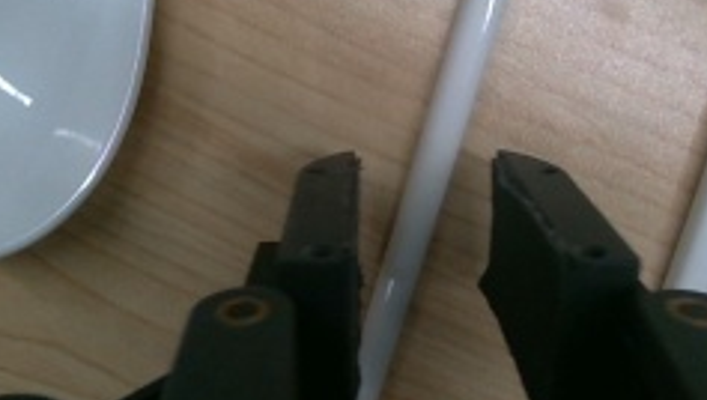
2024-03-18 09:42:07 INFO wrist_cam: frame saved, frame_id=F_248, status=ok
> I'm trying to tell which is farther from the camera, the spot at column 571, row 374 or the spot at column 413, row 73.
the spot at column 413, row 73
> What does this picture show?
It shows a close-up of two dark gripper fingers on either side of a slim white rod, with part of a glossy white rounded object at the left.
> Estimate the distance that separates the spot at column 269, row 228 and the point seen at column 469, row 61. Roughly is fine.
roughly 2 inches
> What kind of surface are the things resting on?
They are resting on a light brown surface with a wood grain.
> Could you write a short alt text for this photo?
A black two-fingered gripper is positioned over a thin white rod on a wood-grain surface.
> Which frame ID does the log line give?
The log line gives the frame ID F_248.
